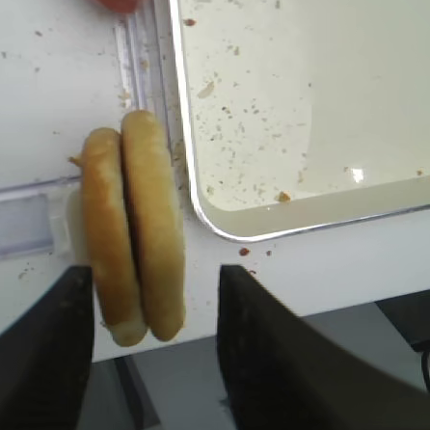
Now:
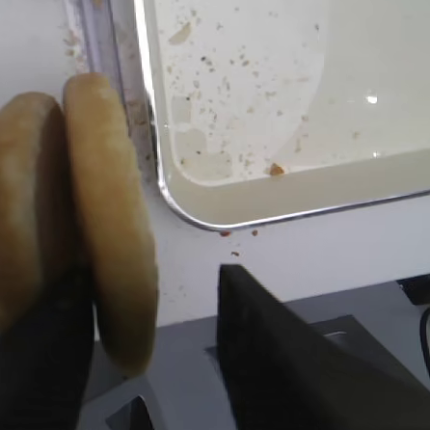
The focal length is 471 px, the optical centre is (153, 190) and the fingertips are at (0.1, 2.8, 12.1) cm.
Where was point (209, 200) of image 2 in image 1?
[231, 219]
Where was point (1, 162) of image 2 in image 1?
[99, 166]
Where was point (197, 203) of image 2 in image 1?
[221, 221]
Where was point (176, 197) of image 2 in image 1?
[205, 212]
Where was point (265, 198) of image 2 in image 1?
[276, 217]
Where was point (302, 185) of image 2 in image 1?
[305, 208]
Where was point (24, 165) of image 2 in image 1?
[114, 168]
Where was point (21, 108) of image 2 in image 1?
[104, 134]
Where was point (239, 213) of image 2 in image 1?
[256, 229]
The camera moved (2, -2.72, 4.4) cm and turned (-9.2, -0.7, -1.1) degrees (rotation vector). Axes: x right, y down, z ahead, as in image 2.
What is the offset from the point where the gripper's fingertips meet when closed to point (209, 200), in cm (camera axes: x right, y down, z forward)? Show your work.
Same point in image 1: (231, 219)
Lens distortion: small
With the camera's turn undone = (231, 219) rotated by (9.2, 0.7, 1.1) degrees = (237, 145)
Parallax in y = 145 - 200 = -55 px
Pixels from centre = 145 - 190 = -45 px
Depth = (focal length × move down - pixels from centre × move ahead) / parallax = (471 × (-2.72) - (-45) × 4.4) / (-55) = (-1281.12 - (-198)) / (-55) = -1083.12 / (-55) = 19.7 cm
Right of the camera = (x - centre x) × depth / focal length = (209 - 153) × 19.7 / 471 = 2.3 cm
Down from the camera = (y - centre y) × depth / focal length = (200 - 190) × 19.7 / 471 = 0.4 cm
Offset = (right, down, depth) - fingertips = (2.3, 0.4, 19.7) - (0.1, 2.8, 12.1) = (2.2, -2.4, 7.6) cm
Would closing now pinch that exact spot? no
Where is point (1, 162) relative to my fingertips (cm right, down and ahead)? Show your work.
Same point in image 1: (99, 166)
Lens distortion: small
With the camera's turn undone = (99, 166) rotated by (9.2, 0.7, 1.1) degrees = (105, 88)
Parallax in x = 105 - 1 = 104 px
Pixels from centre = 105 - 153 = -48 px
Depth = (focal length × move right - pixels from centre × move ahead) / parallax = (471 × 2 - (-48) × 4.4) / 104 = (942 - (-211.2)) / 104 = 1153.2 / 104 = 11.1 cm
Right of the camera = (x - centre x) × depth / focal length = (1 - 153) × 11.1 / 471 = -3.6 cm
Down from the camera = (y - centre y) × depth / focal length = (162 - 190) × 11.1 / 471 = -0.7 cm
Offset = (right, down, depth) - fingertips = (-3.6, -0.7, 11.1) - (0.1, 2.8, 12.1) = (-3.7, -3.5, -1.0) cm
Would closing now pinch that exact spot? no
